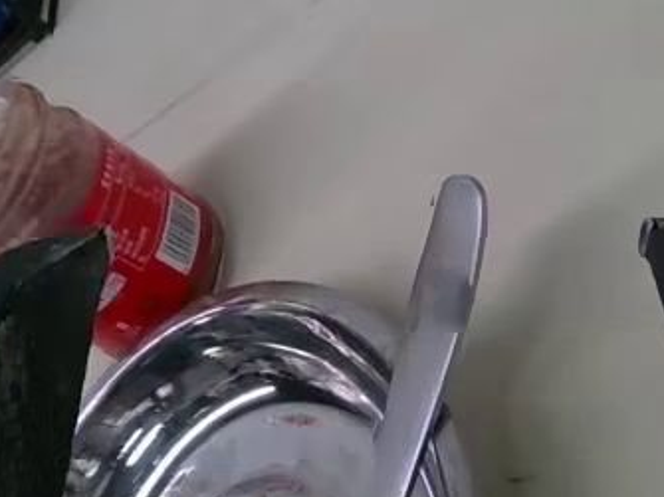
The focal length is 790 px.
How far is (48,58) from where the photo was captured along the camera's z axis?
0.43m

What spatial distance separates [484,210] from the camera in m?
0.16

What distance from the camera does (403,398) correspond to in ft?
0.48

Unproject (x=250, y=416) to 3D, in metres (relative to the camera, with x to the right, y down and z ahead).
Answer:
(-0.020, 0.042, 0.199)

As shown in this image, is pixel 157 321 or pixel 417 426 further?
pixel 157 321

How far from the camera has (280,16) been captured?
29.6cm

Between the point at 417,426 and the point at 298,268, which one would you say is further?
the point at 298,268

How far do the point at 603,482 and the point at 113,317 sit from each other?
143mm

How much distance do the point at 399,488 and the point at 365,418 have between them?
3.3 cm

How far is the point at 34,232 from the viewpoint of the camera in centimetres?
20.3

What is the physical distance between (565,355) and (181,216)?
0.13 metres

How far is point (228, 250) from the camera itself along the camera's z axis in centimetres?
24.8

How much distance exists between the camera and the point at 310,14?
0.28 meters

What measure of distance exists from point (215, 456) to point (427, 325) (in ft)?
0.27

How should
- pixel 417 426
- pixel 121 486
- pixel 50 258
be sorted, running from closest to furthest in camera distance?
1. pixel 50 258
2. pixel 417 426
3. pixel 121 486

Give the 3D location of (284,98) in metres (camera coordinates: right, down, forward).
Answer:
(-0.016, -0.053, 0.268)

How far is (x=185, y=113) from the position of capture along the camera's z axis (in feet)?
1.00

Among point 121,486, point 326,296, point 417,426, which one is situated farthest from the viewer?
point 121,486

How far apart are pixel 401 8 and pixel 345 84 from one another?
31 mm

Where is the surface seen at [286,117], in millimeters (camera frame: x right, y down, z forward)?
(-15, -45, 262)

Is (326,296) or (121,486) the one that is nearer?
(326,296)

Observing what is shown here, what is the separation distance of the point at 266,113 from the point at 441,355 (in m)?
0.15

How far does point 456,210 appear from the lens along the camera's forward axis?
0.16 metres
